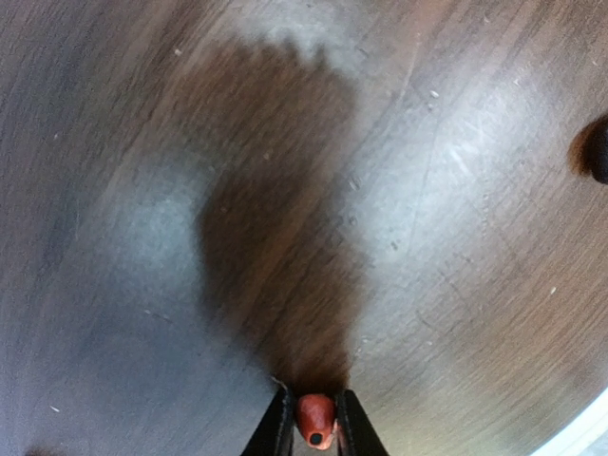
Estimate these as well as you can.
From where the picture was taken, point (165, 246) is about 68 mm away.
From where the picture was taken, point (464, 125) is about 63 mm away.
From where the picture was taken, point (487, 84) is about 59 mm away.
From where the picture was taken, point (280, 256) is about 72 mm away.
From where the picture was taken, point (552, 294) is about 89 mm away.
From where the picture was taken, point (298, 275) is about 74 mm away.
